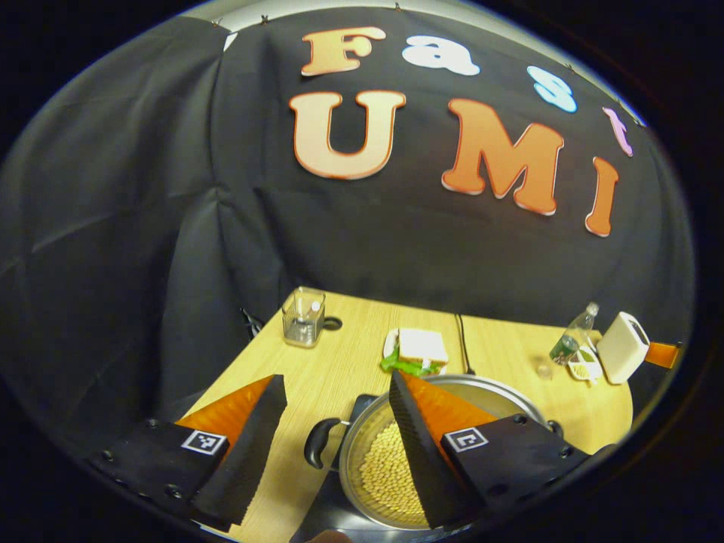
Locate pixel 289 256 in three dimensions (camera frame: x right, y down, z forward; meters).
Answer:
(-0.232, -0.054, 0.745)

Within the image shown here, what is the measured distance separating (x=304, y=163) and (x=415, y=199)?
312 mm

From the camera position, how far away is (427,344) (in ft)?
1.353

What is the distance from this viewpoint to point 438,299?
70.0 cm

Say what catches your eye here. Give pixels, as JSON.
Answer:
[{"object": "pot", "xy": [370, 471]}, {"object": "cooktop", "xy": [321, 505]}]

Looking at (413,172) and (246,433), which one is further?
(413,172)

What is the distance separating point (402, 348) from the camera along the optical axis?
1.318ft

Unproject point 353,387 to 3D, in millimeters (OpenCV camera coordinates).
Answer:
(-10, 241, 397)

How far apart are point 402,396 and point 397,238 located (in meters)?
0.555

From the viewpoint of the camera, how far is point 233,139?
0.531m

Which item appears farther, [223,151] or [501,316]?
[501,316]

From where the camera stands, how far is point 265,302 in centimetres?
80.0

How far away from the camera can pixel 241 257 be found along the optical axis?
2.294ft

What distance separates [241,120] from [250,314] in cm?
75.8

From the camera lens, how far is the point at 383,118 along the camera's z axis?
1.563 ft

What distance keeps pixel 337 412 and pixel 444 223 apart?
0.536 meters

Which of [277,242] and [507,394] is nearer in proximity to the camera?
[507,394]

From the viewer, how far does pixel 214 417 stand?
0.075 metres
